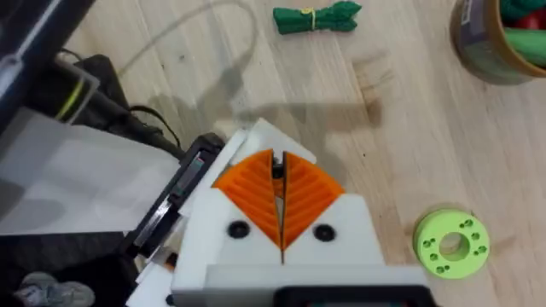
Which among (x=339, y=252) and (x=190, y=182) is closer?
(x=339, y=252)

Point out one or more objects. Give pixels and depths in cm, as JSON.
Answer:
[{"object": "green vegetable", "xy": [316, 17], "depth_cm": 36.5}, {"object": "mustard bucket", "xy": [490, 43], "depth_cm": 30.9}]

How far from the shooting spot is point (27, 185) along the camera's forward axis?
0.432ft

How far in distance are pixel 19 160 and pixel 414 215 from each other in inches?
16.13

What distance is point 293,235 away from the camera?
0.128 metres

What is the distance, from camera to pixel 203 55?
1.296 ft

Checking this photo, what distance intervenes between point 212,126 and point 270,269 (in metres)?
0.316

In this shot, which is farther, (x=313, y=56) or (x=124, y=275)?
(x=124, y=275)

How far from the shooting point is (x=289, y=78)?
0.394 metres

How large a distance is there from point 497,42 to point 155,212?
34.0 centimetres

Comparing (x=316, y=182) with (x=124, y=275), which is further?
(x=124, y=275)

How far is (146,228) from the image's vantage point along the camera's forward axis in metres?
0.212

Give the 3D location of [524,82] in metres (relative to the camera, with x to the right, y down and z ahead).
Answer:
(0.308, -0.084, 0.388)

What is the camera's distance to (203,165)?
211 mm

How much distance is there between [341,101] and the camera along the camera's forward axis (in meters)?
0.396

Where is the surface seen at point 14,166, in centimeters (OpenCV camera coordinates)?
(-10.5, 0.7, 12.4)

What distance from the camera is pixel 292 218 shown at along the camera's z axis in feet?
0.445

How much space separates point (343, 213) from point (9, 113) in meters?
0.129
